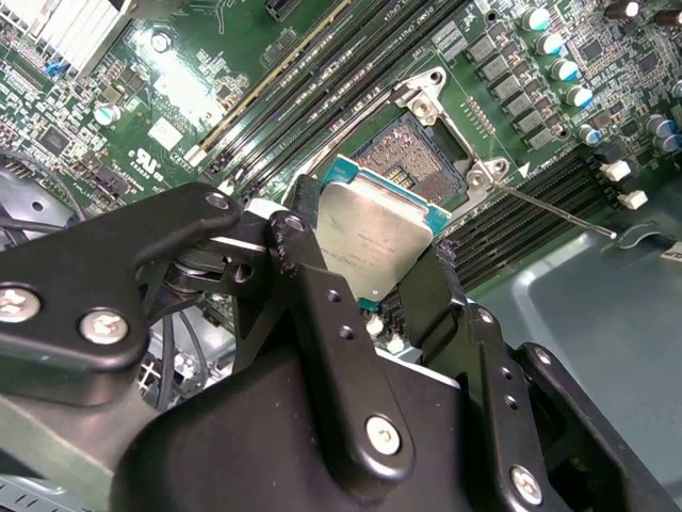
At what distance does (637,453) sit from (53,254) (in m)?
0.187

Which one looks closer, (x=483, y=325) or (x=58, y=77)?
(x=483, y=325)

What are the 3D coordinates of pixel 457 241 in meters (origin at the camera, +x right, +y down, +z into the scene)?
(0.066, -0.007, 0.234)

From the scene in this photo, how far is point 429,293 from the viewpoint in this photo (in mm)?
135

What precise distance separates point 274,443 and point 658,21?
22.3 centimetres

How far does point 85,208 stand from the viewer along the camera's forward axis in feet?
0.758

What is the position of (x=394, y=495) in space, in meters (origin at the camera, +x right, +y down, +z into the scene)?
(0.008, 0.036, 0.063)

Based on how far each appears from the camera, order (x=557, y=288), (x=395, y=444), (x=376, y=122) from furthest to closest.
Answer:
1. (x=557, y=288)
2. (x=376, y=122)
3. (x=395, y=444)

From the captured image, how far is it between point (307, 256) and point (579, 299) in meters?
0.171

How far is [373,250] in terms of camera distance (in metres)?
0.151

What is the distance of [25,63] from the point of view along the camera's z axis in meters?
0.192

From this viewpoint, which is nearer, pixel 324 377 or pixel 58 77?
pixel 324 377

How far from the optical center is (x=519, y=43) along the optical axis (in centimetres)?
18.2

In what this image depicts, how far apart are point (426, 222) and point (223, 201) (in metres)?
0.072

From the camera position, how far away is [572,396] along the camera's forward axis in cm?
9.7

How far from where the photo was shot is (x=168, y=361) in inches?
8.71

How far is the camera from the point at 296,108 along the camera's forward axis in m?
0.198

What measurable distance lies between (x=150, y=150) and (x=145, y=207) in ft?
0.462

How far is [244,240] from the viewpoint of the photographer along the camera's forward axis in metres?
0.107

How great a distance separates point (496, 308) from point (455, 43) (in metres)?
0.142

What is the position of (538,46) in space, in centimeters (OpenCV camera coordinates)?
(8.6, -9.0, 18.0)

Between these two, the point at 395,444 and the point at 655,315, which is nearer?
the point at 395,444

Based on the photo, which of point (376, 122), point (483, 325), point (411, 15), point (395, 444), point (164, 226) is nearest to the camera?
point (395, 444)
